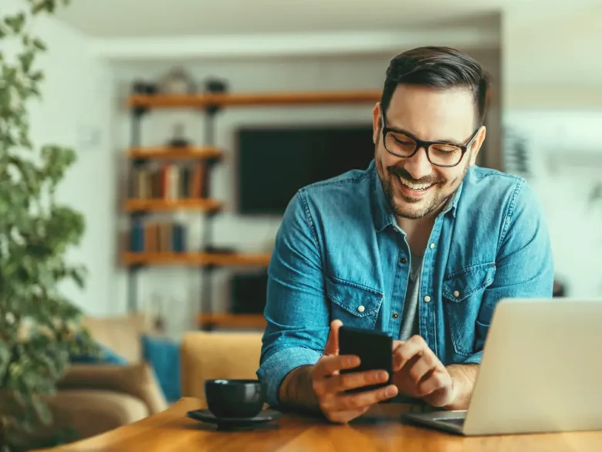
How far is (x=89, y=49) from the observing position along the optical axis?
620 cm

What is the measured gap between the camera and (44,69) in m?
5.48

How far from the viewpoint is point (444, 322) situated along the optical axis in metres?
1.57

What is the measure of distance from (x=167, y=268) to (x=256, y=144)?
3.83ft

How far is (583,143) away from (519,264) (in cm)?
415

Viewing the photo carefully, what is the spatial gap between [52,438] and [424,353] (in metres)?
2.28

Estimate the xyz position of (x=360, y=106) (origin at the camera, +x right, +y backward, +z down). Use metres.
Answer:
(0.43, -6.36, -0.87)

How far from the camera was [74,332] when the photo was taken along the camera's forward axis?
3420 mm

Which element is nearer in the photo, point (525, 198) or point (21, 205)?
point (525, 198)

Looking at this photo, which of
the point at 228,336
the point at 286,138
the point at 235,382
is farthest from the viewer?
the point at 286,138

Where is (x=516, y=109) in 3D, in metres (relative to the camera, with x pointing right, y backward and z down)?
(1.34, -5.46, -0.73)

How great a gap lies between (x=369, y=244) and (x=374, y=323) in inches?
5.6

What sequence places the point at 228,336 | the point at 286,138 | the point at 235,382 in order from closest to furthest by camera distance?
the point at 235,382 < the point at 228,336 < the point at 286,138

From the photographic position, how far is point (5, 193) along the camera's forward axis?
9.61 ft

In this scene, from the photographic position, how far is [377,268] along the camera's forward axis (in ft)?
5.15

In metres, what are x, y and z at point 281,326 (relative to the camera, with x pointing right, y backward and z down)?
(-0.03, -1.50, 0.17)

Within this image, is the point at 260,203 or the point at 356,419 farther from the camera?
the point at 260,203

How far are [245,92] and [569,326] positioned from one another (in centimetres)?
565

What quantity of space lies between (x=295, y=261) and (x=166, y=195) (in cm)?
494

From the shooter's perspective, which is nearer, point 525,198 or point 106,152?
point 525,198

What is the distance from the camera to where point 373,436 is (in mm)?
1085

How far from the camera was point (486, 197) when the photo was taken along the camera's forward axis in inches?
63.8

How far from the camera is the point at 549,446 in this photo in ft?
3.42
